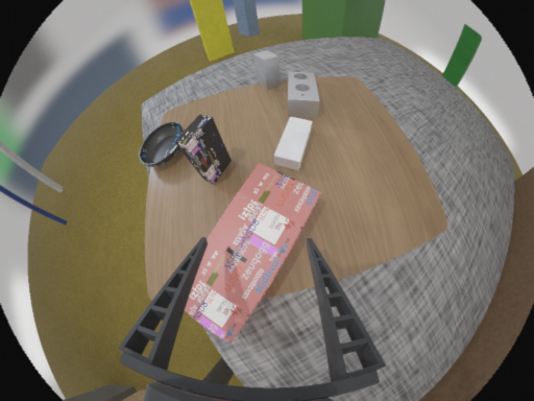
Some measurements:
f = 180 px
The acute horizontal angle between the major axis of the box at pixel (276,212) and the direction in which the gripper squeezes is 59 degrees.
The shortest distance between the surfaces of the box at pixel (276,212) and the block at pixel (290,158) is 2.2 cm.
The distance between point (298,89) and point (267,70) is 6.3 cm.
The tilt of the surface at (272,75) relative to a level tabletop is 90 degrees.
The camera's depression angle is 67 degrees.
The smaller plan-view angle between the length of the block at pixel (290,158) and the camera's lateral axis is 70 degrees.
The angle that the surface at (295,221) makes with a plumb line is 90 degrees.
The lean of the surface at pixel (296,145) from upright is 90 degrees.
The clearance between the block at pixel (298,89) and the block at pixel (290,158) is 2.2 cm.
